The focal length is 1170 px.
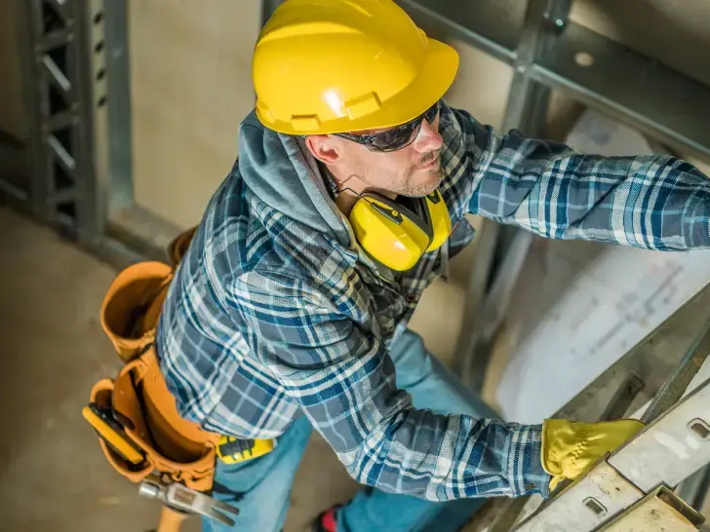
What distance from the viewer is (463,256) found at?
3.37m

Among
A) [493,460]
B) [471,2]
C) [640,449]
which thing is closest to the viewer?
[640,449]

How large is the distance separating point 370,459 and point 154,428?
2.48 feet

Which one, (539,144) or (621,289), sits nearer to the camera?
(539,144)

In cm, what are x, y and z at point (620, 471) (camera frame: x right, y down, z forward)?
(38, 29, 167)

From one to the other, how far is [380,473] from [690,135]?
1102mm

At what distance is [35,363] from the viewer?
3932 mm

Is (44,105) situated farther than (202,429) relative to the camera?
Yes

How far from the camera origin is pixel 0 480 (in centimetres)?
364

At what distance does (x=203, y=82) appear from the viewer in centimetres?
360

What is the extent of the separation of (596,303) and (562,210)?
2.84 feet

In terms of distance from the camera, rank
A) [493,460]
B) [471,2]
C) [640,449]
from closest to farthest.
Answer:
[640,449] → [493,460] → [471,2]

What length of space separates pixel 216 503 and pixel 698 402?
1435mm

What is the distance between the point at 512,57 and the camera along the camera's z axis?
2766 mm

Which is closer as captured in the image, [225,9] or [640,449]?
[640,449]

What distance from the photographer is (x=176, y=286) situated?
2.50m

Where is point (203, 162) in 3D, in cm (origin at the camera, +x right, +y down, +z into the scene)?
(-50, -34, 384)

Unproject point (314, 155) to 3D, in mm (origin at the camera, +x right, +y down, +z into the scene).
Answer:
(-75, -206, 2168)

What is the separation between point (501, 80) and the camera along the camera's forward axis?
2.92 m

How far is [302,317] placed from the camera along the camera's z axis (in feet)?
6.78

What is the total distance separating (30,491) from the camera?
363cm

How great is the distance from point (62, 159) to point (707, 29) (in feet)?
7.57

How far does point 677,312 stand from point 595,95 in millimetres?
684
